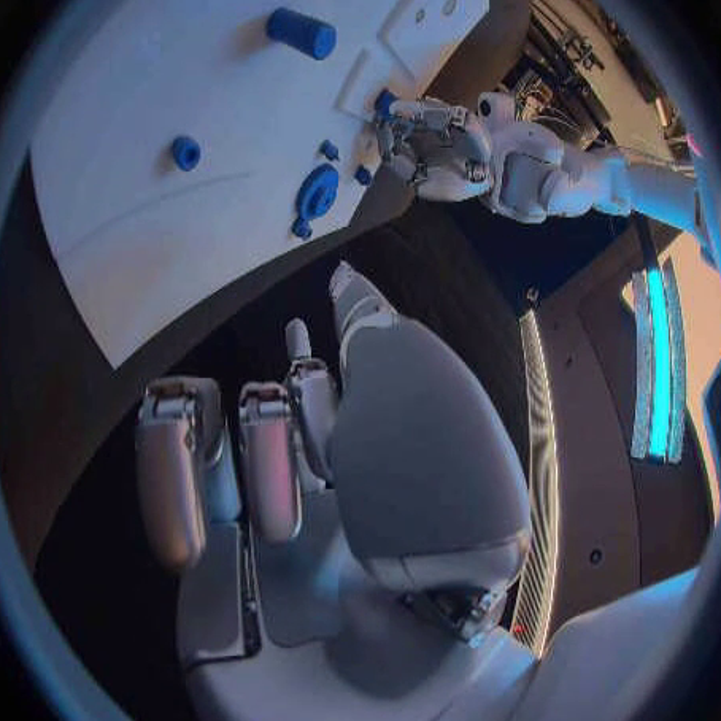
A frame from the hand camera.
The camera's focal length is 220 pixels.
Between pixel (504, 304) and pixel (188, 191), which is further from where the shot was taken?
pixel (504, 304)
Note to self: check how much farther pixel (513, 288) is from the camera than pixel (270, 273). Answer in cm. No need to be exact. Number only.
175
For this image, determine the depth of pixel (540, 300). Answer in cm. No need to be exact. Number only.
195
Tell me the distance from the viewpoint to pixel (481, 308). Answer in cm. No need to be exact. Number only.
160
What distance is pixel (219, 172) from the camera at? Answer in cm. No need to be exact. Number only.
10
